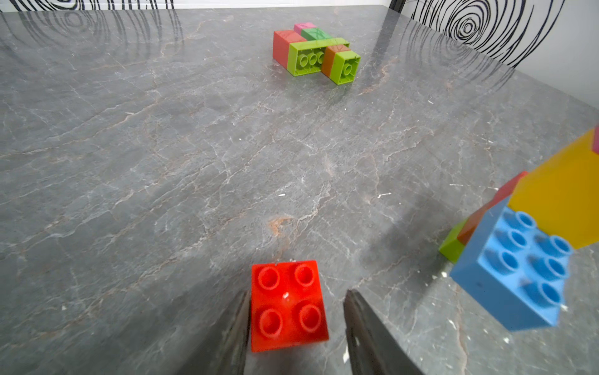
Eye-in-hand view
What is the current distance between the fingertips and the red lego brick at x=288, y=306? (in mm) 10
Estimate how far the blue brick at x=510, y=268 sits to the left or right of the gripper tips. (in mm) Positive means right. 90
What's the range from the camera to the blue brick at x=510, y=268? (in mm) 89
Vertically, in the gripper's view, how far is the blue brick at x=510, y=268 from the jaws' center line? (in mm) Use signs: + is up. 20
